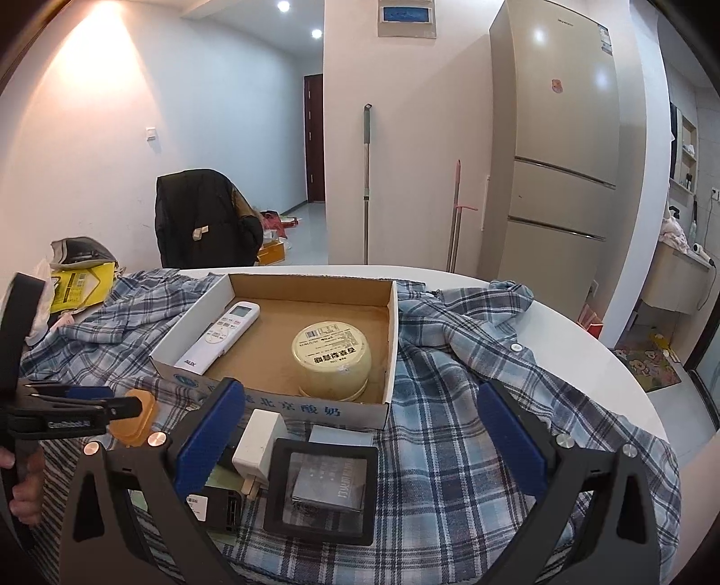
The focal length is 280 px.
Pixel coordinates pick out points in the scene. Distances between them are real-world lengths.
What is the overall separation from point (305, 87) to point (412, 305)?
14.942 ft

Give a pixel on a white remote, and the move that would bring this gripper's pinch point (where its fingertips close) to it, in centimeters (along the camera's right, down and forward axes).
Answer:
[223,335], offset (-15.6, 0.4, 15.9)

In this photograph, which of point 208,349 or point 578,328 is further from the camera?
point 578,328

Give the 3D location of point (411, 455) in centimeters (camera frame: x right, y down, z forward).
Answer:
(4.1, 11.9, 18.6)

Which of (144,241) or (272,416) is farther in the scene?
(144,241)

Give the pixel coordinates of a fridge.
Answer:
[554,158]

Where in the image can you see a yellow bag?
(81, 284)

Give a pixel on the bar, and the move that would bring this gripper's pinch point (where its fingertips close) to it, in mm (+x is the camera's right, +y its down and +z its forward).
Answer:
(135, 421), offset (-203, 73, 42)

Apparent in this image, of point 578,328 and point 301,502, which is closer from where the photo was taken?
point 301,502

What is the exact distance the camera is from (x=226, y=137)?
214.6 centimetres

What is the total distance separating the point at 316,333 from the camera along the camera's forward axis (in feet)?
0.812

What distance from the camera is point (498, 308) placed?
0.315m

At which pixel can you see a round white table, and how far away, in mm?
(585, 342), 298 mm

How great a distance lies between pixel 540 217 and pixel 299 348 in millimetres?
1111

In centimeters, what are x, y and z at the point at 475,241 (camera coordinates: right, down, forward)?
(68.6, -34.6, 150.0)

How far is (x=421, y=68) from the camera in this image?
3.508ft

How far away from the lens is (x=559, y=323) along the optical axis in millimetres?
340

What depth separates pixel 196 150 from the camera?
1.805m

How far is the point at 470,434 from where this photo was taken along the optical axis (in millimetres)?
204

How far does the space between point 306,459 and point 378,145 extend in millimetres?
1545

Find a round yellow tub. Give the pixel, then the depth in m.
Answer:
(333,360), 0.220 m

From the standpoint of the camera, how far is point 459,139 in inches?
48.72

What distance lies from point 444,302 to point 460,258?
4.347ft
